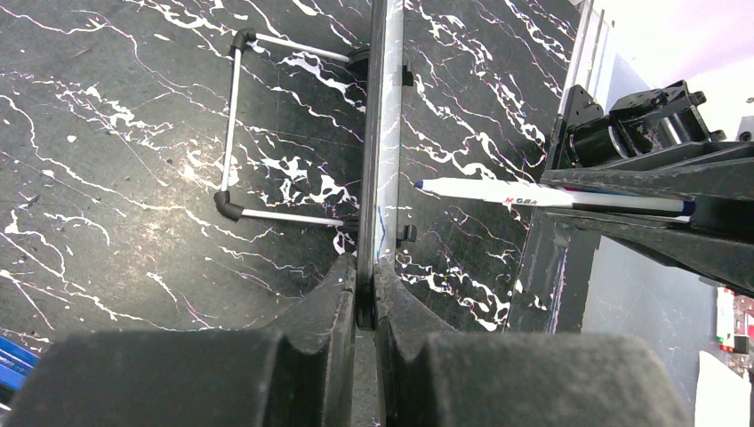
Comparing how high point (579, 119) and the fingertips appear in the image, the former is higher.
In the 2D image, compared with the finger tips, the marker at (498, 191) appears higher.
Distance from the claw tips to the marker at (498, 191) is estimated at 6.9 cm.
